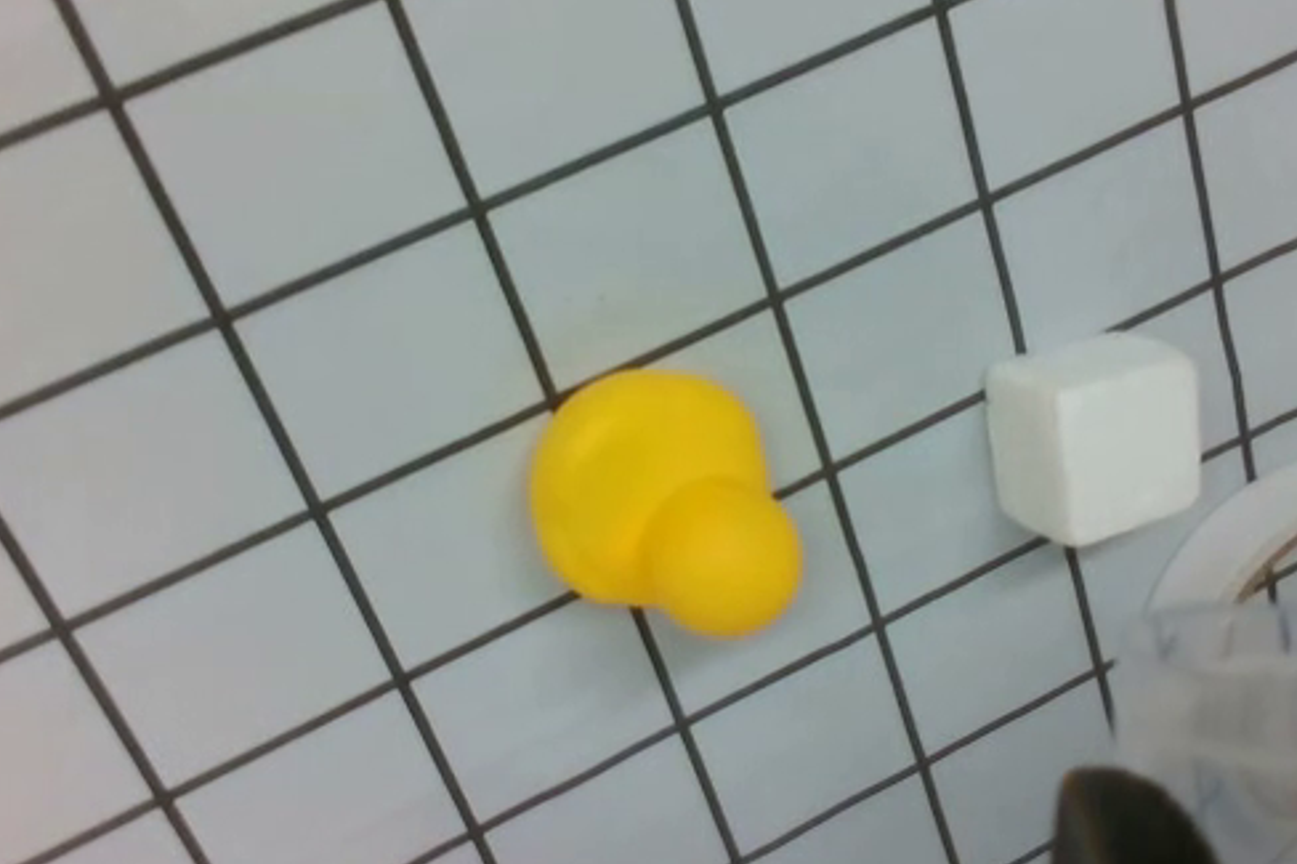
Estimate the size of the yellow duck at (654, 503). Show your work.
Real size ≈ 6.3 cm
Edge pixels: (607, 379), (705, 635)
Apparent size = √((705 - 607)² + (635 - 379)²) = 274 px
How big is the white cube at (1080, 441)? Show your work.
Real size ≈ 5.2 cm
Edge pixels: (991, 453), (1197, 426)
Apparent size = √((1197 - 991)² + (453 - 426)²) = 208 px
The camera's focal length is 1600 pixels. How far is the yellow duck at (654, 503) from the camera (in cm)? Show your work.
Depth = focal length · real size / apparent size = 1600 · 6.3 / 274 = 36.8 cm
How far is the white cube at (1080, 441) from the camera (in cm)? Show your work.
Depth = focal length · real size / apparent size = 1600 · 5.2 / 208 = 40.0 cm
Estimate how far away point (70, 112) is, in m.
0.319
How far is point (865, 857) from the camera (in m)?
0.460
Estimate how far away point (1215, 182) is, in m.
0.428
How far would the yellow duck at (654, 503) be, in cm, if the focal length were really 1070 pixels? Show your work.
Depth = focal length · real size / apparent size = 1070 · 6.3 / 274 = 24.6 cm
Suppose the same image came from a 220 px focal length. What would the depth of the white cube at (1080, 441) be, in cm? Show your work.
Depth = focal length · real size / apparent size = 220 · 5.2 / 208 = 5.5 cm
